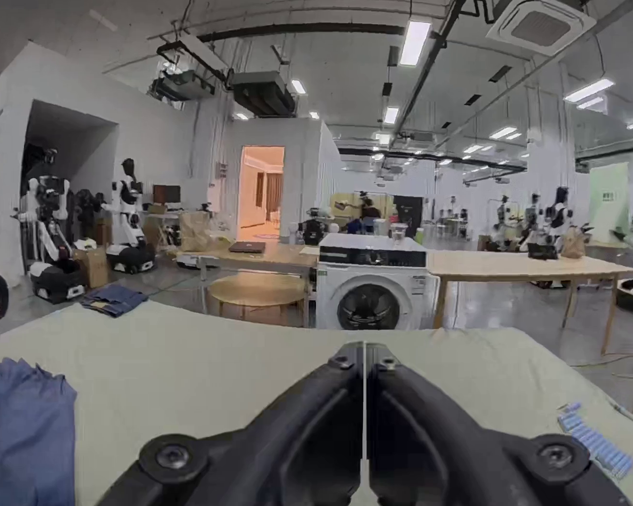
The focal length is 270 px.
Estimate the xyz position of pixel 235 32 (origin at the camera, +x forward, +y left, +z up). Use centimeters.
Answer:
(320.4, 140.4, 328.0)

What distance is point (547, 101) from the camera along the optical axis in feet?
13.62

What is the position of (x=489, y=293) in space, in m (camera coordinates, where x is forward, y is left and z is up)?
(3.219, -2.332, -0.618)

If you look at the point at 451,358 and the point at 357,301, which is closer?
the point at 451,358

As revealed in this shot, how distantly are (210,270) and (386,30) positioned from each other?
4342 millimetres

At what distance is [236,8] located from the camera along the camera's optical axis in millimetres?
4017

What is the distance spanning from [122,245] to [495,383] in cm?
426.8

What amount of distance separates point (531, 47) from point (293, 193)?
18.119 ft

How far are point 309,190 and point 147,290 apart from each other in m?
4.38

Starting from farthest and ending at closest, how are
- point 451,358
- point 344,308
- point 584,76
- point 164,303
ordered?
point 584,76 → point 164,303 → point 344,308 → point 451,358

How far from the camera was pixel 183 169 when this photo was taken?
578.7 cm

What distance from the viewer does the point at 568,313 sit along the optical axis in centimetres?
181.6

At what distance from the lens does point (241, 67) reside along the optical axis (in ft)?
17.91

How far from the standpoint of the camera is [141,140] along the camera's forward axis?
4.46m

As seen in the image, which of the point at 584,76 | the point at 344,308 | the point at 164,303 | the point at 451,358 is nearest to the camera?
the point at 451,358

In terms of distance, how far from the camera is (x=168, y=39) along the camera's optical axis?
390.4 centimetres

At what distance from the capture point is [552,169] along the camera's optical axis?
445.0 centimetres

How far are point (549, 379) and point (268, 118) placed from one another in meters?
6.96

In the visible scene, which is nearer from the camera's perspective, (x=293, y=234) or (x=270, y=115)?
(x=293, y=234)

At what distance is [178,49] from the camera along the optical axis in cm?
398.1

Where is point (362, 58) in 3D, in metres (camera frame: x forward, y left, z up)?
(6.095, -1.076, 5.246)

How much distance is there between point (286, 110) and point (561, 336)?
21.411ft
